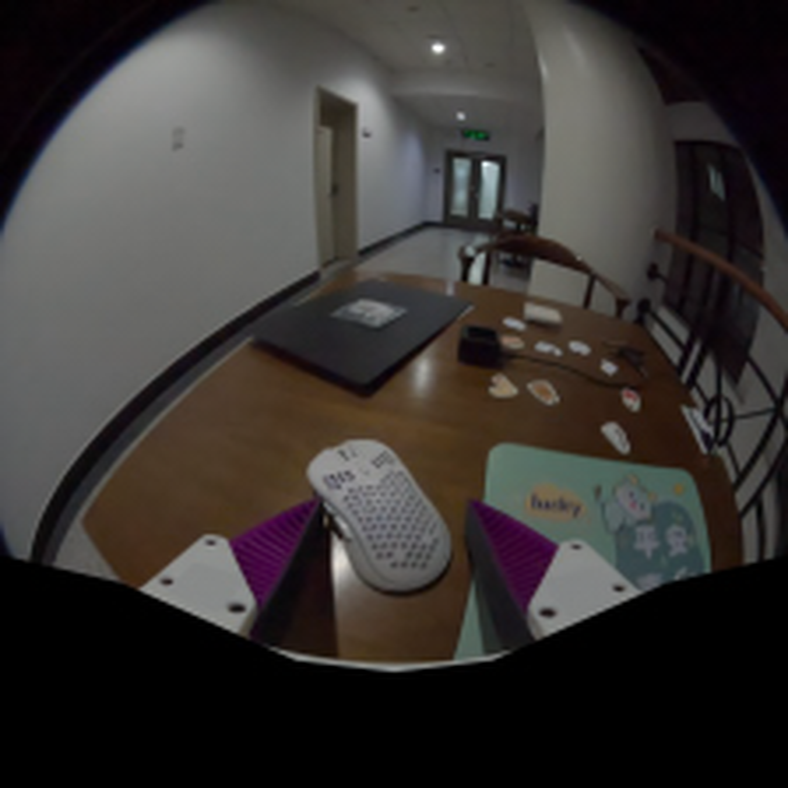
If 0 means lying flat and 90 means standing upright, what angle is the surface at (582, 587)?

Approximately 35 degrees

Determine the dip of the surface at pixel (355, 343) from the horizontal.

Approximately 2 degrees

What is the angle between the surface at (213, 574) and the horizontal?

Approximately 35 degrees

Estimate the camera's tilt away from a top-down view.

Approximately 52 degrees

